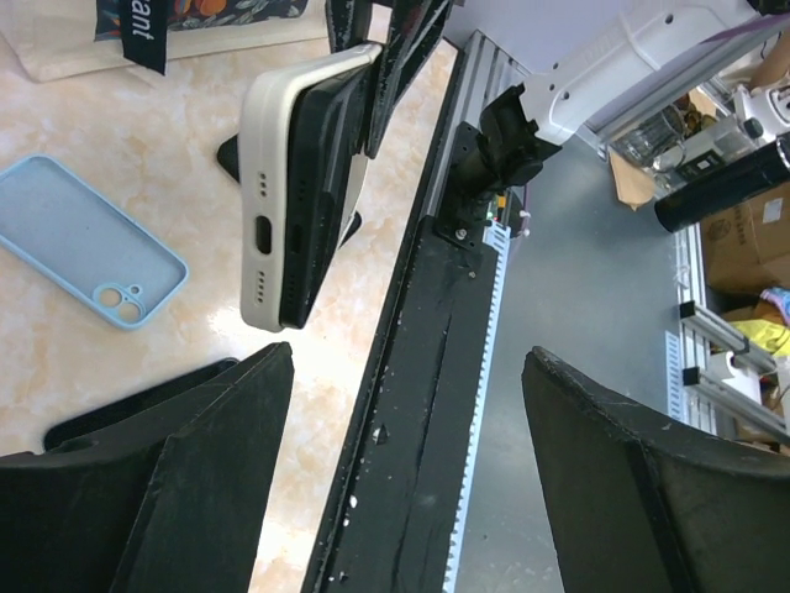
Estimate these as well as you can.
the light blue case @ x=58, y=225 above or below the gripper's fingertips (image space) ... above
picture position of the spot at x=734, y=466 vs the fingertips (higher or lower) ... lower
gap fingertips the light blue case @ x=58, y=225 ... 36.2 centimetres
